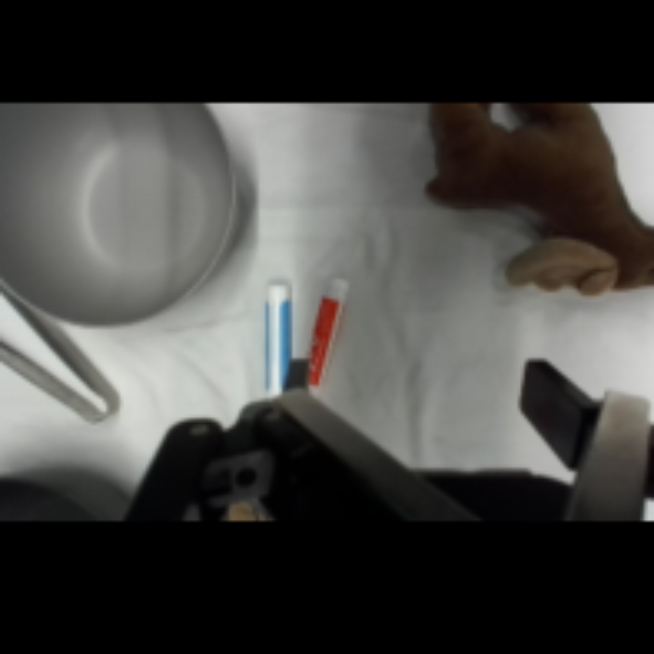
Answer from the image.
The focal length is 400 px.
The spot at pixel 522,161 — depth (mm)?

260 mm

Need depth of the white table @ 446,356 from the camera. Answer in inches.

12.4 in

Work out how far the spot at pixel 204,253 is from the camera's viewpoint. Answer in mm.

314 mm

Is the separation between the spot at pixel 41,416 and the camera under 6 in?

No

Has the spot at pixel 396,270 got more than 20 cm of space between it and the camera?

Yes

